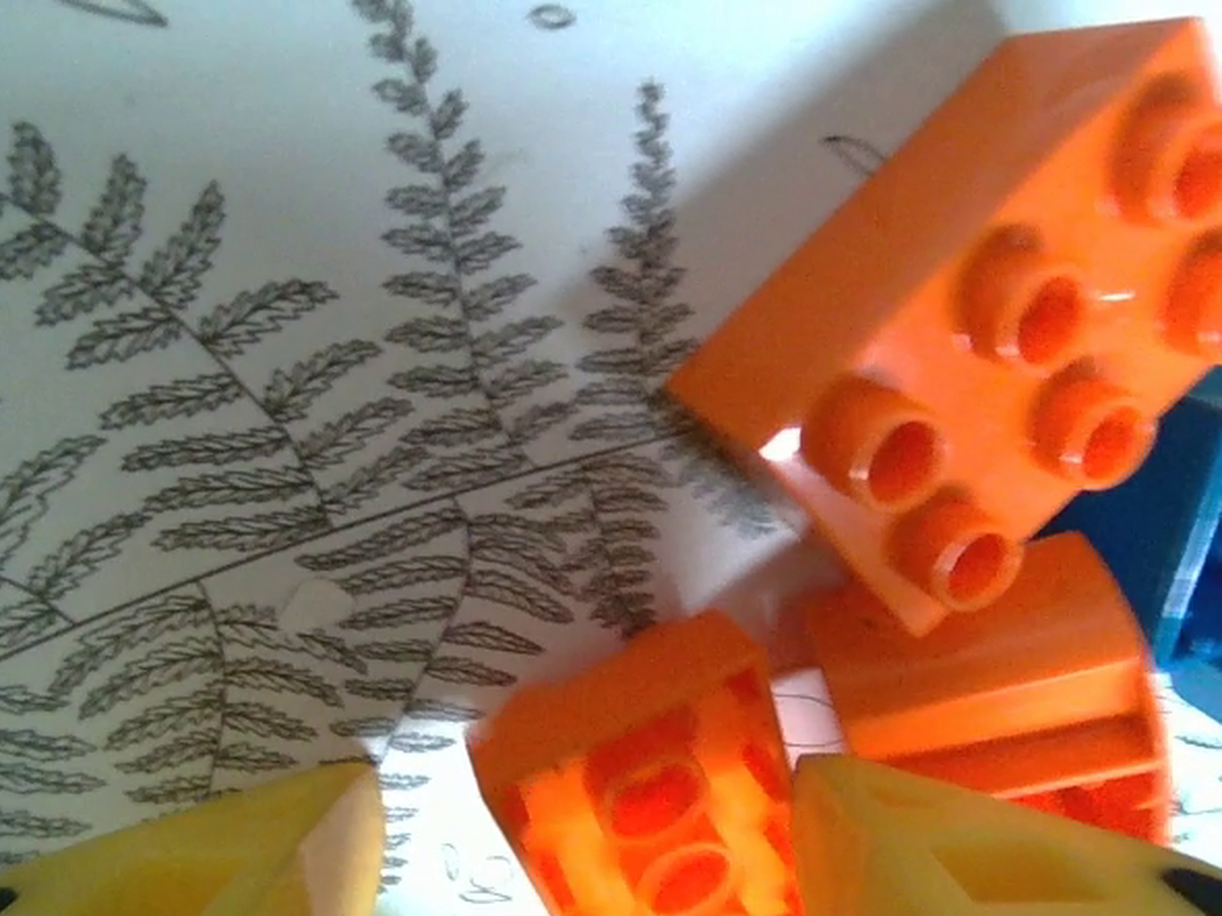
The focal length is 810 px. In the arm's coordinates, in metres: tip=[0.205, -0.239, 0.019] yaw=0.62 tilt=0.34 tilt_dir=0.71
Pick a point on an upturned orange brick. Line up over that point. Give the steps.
Upturned orange brick: at (654, 797)
Where the gripper would land: (582, 792)
Offset right in the image ≈ 0.005 m
Offset up in the image ≈ 0.006 m
Image right, in the arm's axes = (cos(yaw), sin(yaw)) = (cos(0.62), sin(0.62)) = (0.814, 0.581)
Image up, in the arm's axes = (-sin(yaw), cos(yaw)) = (-0.581, 0.814)
Move = offset right · image right + offset up · image up = 0.005 · (0.814, 0.581) + 0.006 · (-0.581, 0.814) = (0.001, 0.008) m
New position = tip + move = (0.205, -0.239) + (0.001, 0.008) = (0.206, -0.231) m
Distance to move = √(0.001² + 0.008²) = 0.008 m
Lined up before moving (within 0.02 m)? 0.008 < 0.02, so yes
